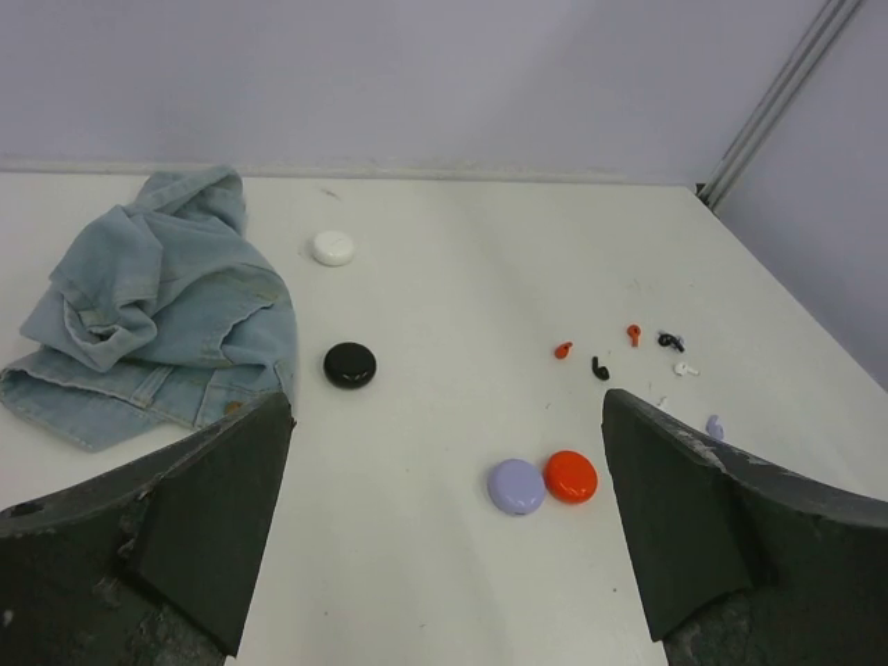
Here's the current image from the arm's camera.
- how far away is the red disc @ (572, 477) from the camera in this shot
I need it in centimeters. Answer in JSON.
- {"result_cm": 47.7}
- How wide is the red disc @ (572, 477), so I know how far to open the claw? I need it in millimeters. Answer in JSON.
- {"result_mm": 48}
